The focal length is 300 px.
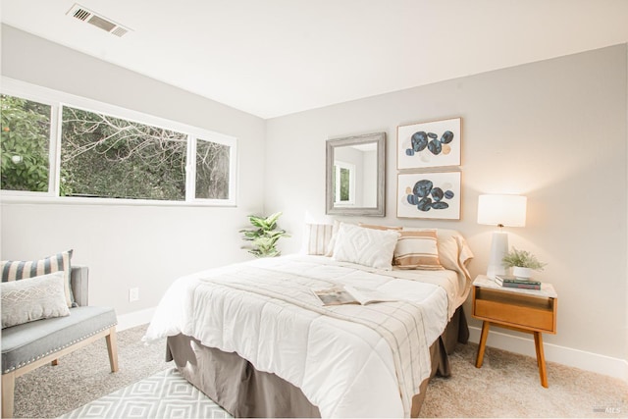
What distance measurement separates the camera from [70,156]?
263 cm

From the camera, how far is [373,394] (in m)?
1.18

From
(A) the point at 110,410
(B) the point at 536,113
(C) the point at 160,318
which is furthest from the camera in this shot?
(B) the point at 536,113

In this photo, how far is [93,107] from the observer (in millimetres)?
2668

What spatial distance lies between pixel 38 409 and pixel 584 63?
14.7 feet

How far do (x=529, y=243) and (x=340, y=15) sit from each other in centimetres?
241

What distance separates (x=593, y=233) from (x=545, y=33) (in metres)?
1.56

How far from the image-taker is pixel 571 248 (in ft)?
7.96

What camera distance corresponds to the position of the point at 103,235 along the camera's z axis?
8.91 feet

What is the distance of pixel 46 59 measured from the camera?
7.80 ft

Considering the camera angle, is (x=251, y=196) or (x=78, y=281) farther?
(x=251, y=196)

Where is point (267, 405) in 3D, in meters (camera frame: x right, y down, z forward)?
(-0.25, 1.04, 1.58)

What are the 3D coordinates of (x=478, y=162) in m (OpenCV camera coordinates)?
(1.56, -0.45, 2.83)

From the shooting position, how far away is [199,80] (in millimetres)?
3115

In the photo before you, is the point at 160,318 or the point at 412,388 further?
the point at 160,318

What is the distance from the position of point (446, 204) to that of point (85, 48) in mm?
3529

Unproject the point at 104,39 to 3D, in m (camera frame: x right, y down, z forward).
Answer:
(-1.67, -1.35, 2.37)

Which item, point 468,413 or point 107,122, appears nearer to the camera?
point 468,413

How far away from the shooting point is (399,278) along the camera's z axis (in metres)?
2.28

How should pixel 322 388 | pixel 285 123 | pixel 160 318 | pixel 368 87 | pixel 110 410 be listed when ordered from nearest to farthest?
pixel 322 388, pixel 110 410, pixel 160 318, pixel 368 87, pixel 285 123

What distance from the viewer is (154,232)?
10.2ft

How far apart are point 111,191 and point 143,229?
458mm

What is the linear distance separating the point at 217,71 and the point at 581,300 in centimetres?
375
